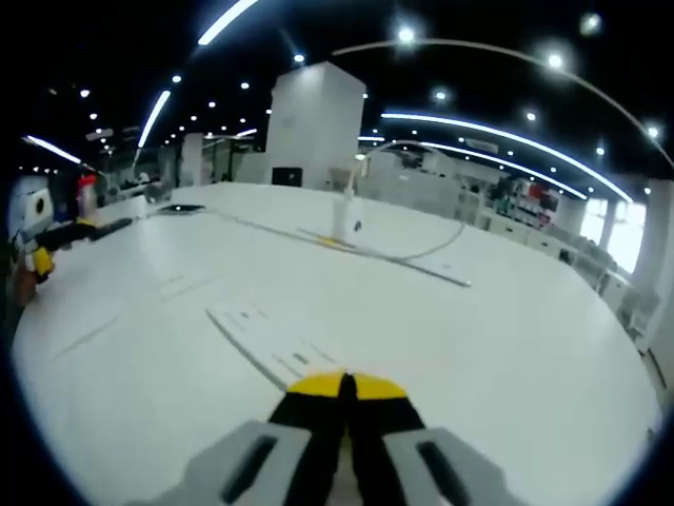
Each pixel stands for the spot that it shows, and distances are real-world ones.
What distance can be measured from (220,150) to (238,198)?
5.258m

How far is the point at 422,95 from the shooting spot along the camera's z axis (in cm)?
310.3

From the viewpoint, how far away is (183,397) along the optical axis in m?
0.085

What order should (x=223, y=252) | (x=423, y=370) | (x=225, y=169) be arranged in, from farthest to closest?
(x=225, y=169)
(x=223, y=252)
(x=423, y=370)

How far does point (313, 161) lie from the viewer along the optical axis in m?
3.062

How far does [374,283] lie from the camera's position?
24.5 cm

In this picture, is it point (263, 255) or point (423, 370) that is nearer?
point (423, 370)

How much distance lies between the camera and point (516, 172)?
359.4cm

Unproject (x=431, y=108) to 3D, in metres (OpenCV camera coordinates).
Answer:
(1.806, -3.332, 3.477)

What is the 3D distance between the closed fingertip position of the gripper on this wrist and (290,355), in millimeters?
48

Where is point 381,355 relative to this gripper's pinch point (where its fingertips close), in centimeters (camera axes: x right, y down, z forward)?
(1.5, 0.6, 1.8)

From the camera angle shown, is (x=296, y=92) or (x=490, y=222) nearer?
(x=490, y=222)

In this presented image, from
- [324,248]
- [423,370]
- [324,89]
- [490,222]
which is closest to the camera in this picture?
[423,370]

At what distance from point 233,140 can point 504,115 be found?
590.6 centimetres

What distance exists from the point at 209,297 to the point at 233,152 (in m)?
5.578

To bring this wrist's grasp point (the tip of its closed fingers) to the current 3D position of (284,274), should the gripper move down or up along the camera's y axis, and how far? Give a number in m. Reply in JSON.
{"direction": "up", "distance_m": 0.048}

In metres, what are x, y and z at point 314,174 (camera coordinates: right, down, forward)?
(-0.463, -1.441, 3.187)

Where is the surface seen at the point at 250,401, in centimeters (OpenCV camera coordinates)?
(-5.2, 7.4, 9.9)

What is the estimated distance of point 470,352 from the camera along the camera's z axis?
0.152m

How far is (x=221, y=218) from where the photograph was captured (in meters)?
0.433

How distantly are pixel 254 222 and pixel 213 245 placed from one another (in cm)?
14.0

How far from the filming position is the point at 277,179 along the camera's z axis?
2558 millimetres

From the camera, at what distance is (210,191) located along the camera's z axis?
899 mm

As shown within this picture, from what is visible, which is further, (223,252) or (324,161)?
(324,161)

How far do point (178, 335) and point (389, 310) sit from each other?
18.1 centimetres

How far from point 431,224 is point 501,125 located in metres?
4.715

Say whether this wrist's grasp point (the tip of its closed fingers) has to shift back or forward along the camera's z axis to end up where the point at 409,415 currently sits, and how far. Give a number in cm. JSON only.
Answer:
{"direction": "back", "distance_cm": 5.8}
